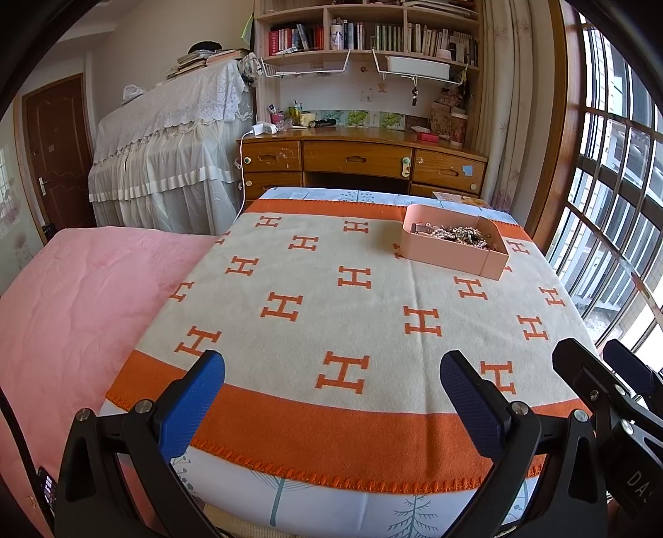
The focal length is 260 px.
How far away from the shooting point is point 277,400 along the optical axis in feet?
0.716

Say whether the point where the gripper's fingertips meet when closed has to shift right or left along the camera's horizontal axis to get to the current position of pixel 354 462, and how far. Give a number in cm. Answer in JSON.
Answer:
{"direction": "right", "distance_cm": 2.1}

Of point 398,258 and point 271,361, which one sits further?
point 398,258

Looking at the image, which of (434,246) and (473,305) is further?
(434,246)

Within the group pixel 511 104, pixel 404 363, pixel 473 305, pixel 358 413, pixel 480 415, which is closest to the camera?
pixel 480 415

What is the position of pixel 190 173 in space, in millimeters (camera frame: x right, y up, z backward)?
(-723, 557, -1097)

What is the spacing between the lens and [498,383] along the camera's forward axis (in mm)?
215

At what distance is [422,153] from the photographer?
0.932 metres

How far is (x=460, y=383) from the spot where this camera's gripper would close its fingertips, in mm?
69

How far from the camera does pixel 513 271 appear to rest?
362 mm

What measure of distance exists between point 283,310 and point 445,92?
152.6 centimetres

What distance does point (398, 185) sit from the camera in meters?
1.084

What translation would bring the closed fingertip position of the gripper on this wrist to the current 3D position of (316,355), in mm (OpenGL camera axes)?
(-14, -44, -128)

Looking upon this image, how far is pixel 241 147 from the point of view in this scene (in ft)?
3.484

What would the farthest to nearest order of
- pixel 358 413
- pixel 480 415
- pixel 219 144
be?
pixel 219 144 > pixel 358 413 > pixel 480 415

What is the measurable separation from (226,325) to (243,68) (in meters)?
1.383

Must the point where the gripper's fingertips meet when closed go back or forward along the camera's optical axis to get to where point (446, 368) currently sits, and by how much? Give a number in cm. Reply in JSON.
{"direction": "back", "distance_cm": 2.8}

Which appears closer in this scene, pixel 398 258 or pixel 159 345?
pixel 159 345

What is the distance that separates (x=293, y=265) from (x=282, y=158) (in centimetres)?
90.6

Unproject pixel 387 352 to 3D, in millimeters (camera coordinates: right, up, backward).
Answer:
(61, -77, -259)

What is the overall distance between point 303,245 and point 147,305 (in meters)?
0.409

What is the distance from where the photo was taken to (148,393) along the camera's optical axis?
0.682ft

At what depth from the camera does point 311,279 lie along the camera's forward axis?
0.354 m

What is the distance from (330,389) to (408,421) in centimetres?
8.1

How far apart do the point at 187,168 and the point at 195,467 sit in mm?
1349

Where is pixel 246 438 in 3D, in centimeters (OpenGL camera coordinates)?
(-7.4, -14.1, -18.6)

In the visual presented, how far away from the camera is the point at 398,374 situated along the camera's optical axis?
0.238 m
